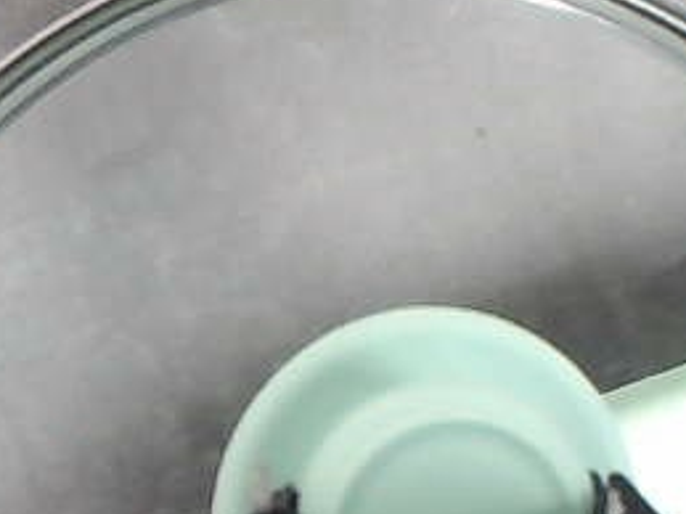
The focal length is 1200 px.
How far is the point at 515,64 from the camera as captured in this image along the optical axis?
370mm

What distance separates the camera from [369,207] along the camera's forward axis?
14.31 inches

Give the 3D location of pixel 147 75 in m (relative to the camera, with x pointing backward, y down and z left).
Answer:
(-0.366, -0.054, 0.058)

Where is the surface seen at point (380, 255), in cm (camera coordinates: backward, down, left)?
(-36.2, 0.0, -1.1)

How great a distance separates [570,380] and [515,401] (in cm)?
1.0

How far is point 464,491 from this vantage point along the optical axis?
11.5cm

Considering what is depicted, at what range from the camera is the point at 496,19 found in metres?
0.372

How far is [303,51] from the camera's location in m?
0.369

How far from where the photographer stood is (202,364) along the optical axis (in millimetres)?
356

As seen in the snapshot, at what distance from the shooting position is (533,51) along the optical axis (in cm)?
37.1

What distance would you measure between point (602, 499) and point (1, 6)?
299 millimetres

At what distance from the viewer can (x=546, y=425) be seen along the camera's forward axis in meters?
0.118

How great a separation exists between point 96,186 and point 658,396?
0.177 meters

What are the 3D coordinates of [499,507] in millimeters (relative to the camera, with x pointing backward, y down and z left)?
(-114, 24, -15)

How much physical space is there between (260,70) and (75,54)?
211 millimetres

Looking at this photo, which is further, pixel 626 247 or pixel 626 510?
pixel 626 247

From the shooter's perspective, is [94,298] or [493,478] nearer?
[493,478]

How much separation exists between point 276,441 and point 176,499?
0.232 meters

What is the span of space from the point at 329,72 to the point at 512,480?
26.6 centimetres

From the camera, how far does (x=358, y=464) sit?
0.381 ft
